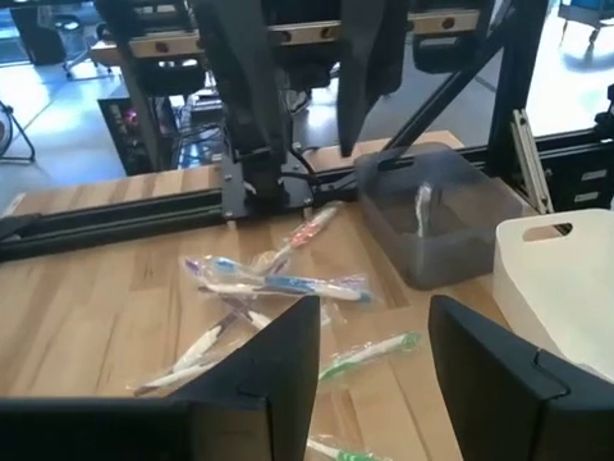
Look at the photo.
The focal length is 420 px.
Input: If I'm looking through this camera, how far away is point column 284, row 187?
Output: 60.6 cm
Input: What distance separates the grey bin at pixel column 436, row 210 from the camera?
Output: 56.9 cm
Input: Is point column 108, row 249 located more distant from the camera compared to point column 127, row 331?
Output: Yes
